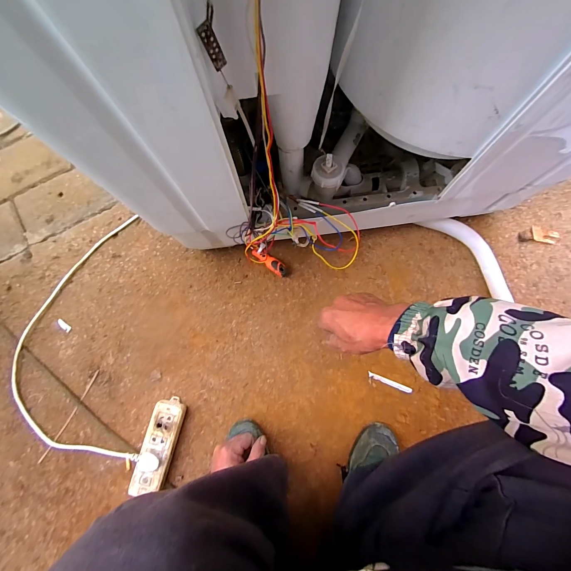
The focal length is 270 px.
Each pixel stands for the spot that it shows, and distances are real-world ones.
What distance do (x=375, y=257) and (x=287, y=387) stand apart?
14.04 inches

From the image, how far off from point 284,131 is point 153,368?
54.7 centimetres

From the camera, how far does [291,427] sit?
1.911ft

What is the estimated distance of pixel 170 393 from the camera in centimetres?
60.2

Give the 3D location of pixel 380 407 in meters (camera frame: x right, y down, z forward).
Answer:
(0.201, 0.257, 0.582)

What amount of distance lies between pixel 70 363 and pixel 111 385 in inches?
4.31

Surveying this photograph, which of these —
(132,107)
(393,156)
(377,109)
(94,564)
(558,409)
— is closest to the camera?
(94,564)

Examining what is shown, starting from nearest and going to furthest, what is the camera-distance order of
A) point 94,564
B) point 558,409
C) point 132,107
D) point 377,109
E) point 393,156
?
point 94,564, point 558,409, point 132,107, point 377,109, point 393,156

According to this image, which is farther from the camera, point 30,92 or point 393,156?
point 393,156

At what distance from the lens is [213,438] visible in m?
0.582

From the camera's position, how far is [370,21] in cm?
28.9

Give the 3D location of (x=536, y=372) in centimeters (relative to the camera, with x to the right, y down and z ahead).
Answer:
(18.5, 6.5, 20.3)

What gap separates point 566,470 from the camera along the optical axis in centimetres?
19.7

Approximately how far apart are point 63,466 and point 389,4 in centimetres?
92.5

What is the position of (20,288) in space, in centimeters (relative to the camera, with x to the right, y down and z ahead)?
(-63.0, 0.6, 65.5)

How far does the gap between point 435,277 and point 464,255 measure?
9.0 cm

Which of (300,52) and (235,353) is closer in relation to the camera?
(300,52)

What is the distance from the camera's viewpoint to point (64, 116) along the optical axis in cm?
23.4

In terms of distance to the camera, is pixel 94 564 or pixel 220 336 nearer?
pixel 94 564

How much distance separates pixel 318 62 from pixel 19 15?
0.270 metres

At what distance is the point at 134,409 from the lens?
23.64 inches

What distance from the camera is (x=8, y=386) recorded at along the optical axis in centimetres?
60.7

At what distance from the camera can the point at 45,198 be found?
0.690 metres
